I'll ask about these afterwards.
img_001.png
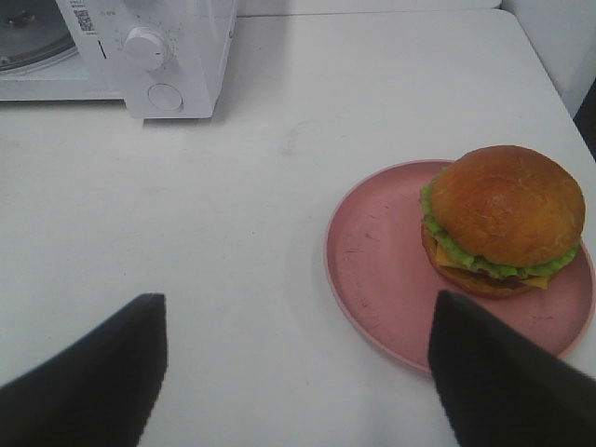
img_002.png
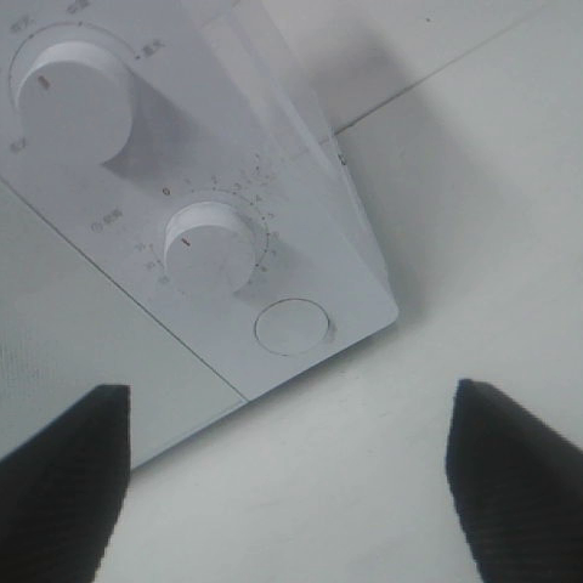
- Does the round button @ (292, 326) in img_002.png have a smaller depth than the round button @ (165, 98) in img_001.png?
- Yes
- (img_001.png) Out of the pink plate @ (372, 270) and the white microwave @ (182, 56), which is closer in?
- The pink plate
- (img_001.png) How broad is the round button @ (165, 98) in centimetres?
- 3.6 cm
